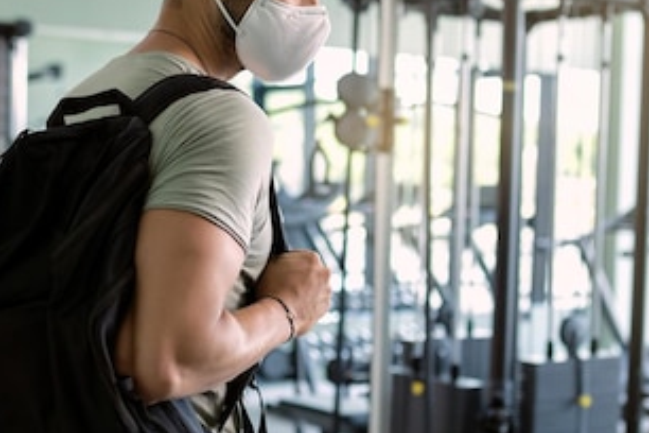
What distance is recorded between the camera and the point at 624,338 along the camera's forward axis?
313 inches

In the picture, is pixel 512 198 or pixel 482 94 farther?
pixel 482 94

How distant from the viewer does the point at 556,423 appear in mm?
3947

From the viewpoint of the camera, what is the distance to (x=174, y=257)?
1.02 metres

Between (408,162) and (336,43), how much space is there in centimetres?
259

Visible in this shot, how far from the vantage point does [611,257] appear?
29.8ft

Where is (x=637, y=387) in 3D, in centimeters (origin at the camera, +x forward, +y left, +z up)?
(417, -111, -61)

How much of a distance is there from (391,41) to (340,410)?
1458 mm

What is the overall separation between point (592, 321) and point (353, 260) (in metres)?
3.85

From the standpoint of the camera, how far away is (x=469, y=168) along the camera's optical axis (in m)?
4.47

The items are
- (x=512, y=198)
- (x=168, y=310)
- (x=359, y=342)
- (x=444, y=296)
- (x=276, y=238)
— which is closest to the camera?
(x=168, y=310)

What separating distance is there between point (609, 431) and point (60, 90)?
425cm

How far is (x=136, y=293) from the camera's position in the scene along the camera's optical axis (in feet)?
3.38

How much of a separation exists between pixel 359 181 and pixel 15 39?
11.1ft

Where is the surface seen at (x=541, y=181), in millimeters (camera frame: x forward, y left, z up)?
(5637, -1035, 166)

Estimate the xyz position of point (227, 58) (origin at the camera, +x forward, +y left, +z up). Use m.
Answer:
(1.31, 0.11, 0.17)

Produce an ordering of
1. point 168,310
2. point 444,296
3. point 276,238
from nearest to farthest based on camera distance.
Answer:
point 168,310 → point 276,238 → point 444,296

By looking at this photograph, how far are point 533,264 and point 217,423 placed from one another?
342 cm

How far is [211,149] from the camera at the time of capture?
1064mm

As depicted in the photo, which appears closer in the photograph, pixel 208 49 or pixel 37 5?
pixel 208 49

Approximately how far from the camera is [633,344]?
4.21 meters

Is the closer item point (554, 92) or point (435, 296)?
point (554, 92)

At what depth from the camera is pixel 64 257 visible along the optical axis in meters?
1.04
